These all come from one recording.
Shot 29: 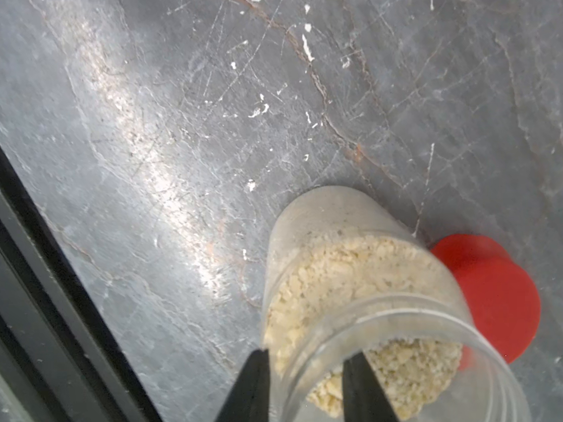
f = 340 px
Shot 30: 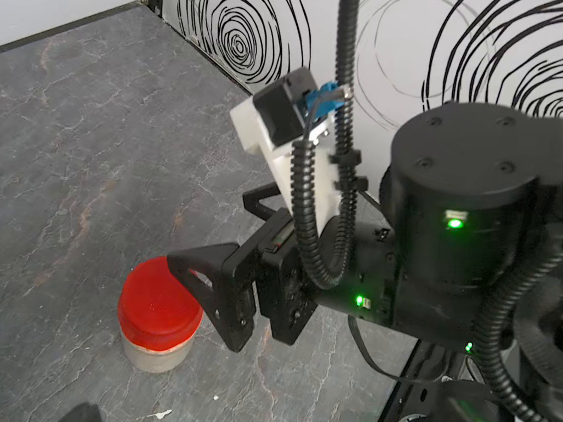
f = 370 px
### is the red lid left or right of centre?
Left.

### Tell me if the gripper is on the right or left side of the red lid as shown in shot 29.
Left.

